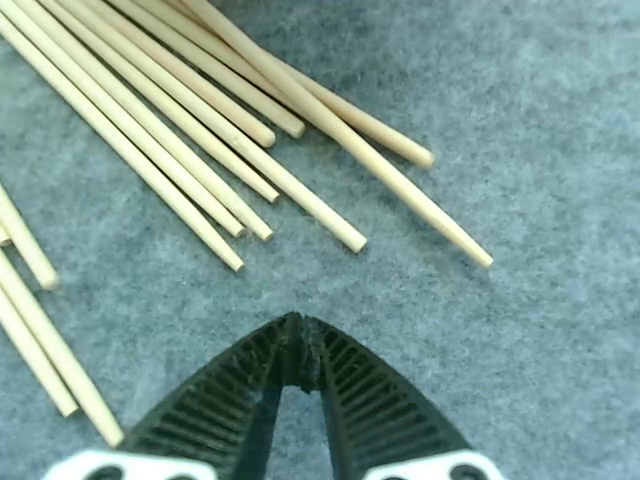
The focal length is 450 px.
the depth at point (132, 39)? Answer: 156 mm
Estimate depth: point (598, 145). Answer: 142 mm
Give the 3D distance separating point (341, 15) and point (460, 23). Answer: 40 mm
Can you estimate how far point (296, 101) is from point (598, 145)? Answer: 97 mm
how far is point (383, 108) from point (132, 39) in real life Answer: 90 mm
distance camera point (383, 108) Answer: 149 mm
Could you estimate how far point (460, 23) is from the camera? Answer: 152 mm
